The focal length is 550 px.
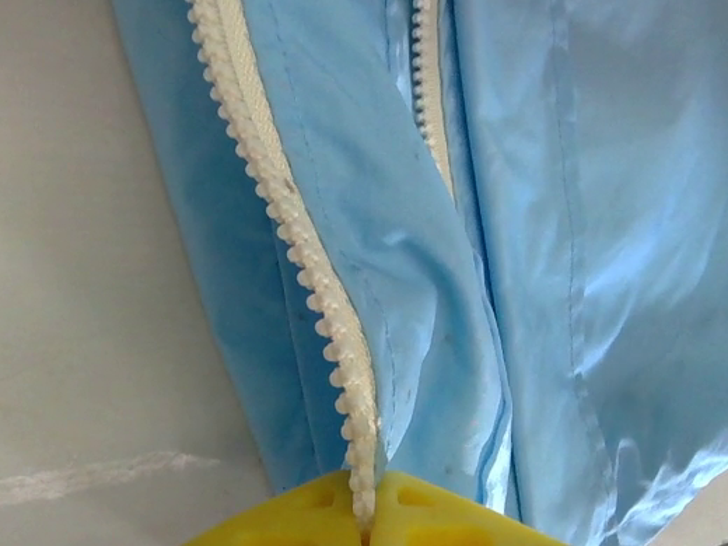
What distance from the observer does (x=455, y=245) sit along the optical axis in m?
0.161

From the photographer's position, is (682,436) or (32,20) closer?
(32,20)

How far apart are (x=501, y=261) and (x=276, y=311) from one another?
0.079 meters

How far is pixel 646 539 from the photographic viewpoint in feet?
0.859

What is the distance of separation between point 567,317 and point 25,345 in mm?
179

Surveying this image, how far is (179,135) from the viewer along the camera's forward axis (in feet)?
0.453

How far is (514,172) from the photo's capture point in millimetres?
187

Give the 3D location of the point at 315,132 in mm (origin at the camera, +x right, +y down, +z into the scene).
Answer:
(-12, -34, 135)

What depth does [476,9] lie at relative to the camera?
0.171m

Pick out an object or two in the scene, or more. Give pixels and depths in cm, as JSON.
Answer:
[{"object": "whitish zipper strip", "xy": [294, 227], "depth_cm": 10.4}, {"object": "jacket", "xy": [611, 240], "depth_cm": 21.9}]

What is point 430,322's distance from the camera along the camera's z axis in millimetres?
159

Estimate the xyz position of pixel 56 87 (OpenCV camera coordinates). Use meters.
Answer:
(-0.071, -0.043, 0.127)

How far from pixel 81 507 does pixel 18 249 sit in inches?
2.74

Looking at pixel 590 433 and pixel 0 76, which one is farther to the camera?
pixel 590 433

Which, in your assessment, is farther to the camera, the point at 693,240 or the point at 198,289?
the point at 693,240

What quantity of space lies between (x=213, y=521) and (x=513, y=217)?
13.6cm

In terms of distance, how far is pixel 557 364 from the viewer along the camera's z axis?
0.210m

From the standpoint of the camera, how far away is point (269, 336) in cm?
15.3
